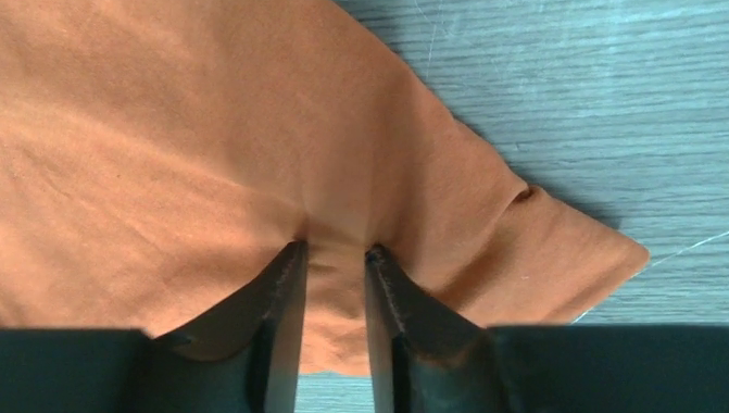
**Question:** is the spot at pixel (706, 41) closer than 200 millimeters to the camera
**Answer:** Yes.

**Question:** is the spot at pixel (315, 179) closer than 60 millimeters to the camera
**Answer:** No.

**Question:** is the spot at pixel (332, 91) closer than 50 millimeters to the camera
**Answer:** No.

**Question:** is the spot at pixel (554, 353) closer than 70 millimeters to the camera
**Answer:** Yes.

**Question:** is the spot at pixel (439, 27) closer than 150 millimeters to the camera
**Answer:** Yes.

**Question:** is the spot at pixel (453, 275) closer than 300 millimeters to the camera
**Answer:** Yes.

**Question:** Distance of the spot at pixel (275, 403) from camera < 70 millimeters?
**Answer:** No.

